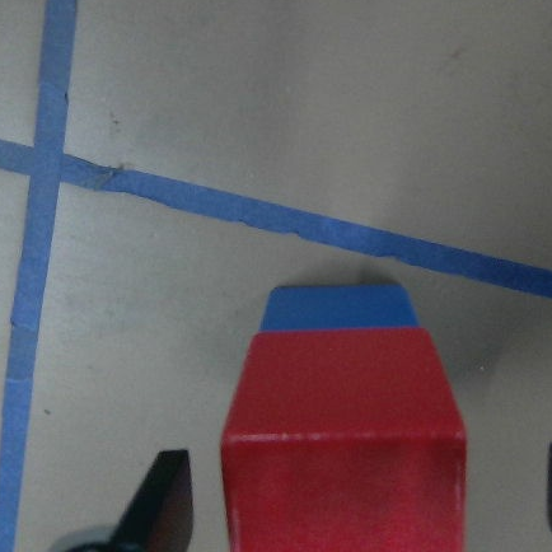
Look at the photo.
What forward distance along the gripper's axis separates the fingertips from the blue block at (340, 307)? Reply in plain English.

Approx. 3.6 centimetres.

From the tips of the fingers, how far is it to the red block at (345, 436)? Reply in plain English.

4.6 centimetres away.

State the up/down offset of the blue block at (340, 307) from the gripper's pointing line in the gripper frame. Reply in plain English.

Nudge it 3.5 centimetres up.

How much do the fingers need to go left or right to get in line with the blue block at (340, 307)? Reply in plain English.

Looks like 0.6 centimetres to the left.

